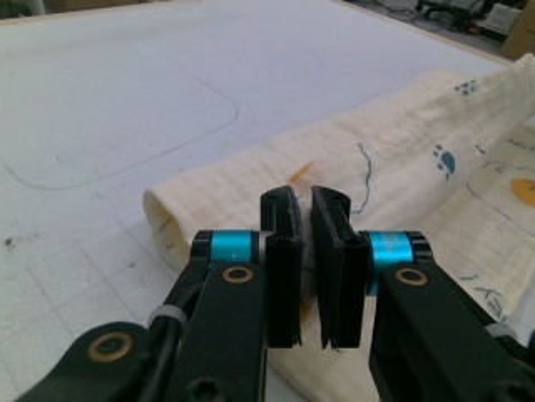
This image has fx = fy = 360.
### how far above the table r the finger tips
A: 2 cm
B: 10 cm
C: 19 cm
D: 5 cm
D: 5 cm

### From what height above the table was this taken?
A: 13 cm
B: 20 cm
A: 13 cm

